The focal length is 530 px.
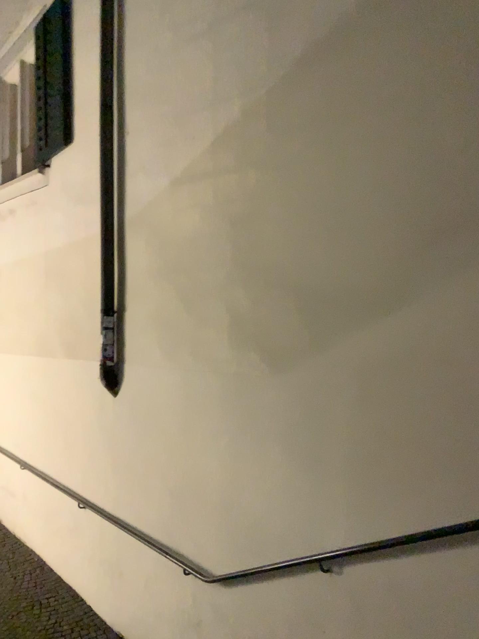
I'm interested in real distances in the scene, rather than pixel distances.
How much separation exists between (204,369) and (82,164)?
8.05 ft

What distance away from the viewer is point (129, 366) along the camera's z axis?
12.5 ft

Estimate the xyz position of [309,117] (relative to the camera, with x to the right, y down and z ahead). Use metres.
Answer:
(0.32, -0.89, 2.42)

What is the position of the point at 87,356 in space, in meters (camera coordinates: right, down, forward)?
(-1.29, 0.38, 4.55)

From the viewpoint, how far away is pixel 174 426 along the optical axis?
333cm

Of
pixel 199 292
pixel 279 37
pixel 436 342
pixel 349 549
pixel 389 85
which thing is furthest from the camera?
pixel 199 292

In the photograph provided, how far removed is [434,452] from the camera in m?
1.98

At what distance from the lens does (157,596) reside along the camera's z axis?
11.4 feet

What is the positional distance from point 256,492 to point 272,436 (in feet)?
1.06

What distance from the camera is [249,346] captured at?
2.77 metres

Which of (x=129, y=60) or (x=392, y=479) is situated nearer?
(x=392, y=479)

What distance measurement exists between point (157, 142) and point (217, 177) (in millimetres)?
724

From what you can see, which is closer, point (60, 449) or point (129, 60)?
point (129, 60)

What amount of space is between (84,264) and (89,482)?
5.99ft

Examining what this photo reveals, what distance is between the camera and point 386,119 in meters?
2.11

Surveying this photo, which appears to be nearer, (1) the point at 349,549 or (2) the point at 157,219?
(1) the point at 349,549

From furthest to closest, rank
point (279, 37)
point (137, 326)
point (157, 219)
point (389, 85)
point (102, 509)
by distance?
point (102, 509) → point (137, 326) → point (157, 219) → point (279, 37) → point (389, 85)

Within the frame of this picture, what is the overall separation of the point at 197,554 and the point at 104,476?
1217mm

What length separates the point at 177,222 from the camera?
3307mm

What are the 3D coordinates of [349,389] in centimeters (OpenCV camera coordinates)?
(48, 33, 229)

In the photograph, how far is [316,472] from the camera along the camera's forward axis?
7.94 ft

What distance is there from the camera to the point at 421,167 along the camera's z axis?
2.00 meters

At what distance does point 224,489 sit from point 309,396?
0.87 m
